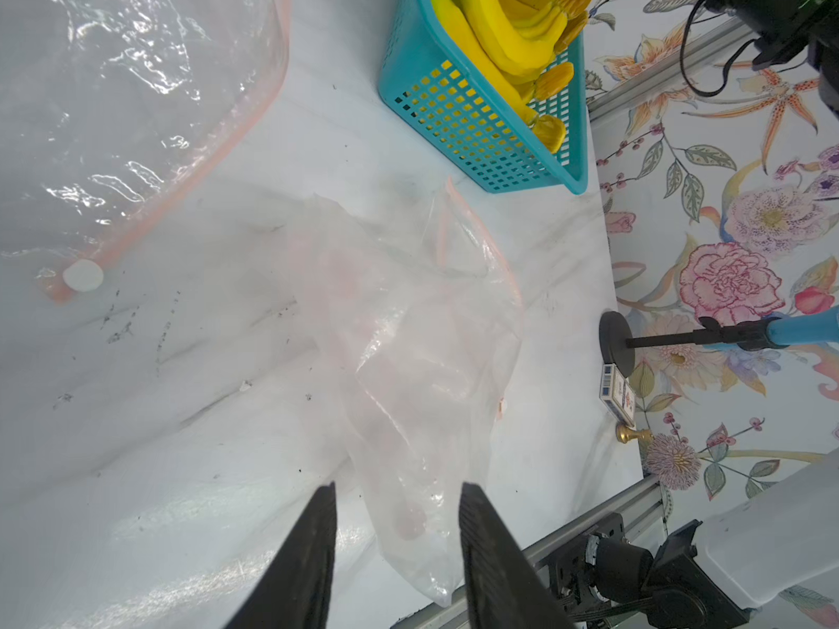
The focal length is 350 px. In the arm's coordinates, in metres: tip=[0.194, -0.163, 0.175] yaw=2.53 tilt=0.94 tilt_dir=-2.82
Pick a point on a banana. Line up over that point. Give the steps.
Banana: at (463, 31)
Where the gripper would land: (232, 445)
Offset right in the image ≈ 0.151 m
Offset up in the image ≈ 0.340 m
Image right, in the arm's axes = (cos(yaw), sin(yaw)) = (cos(2.53), sin(2.53)) = (-0.819, 0.574)
Image up, in the arm's axes = (-sin(yaw), cos(yaw)) = (-0.574, -0.819)
Move = offset right · image right + offset up · image up = 0.151 · (-0.819, 0.574) + 0.340 · (-0.574, -0.819) = (-0.319, -0.192) m
Goal = tip + move = (0.194, -0.163) + (-0.319, -0.192) = (-0.125, -0.355) m
Distance to move = √((-0.319)² + (-0.192)²) = 0.372 m
Already lined up (within 0.02 m)? 0.372 ≥ 0.02, so no
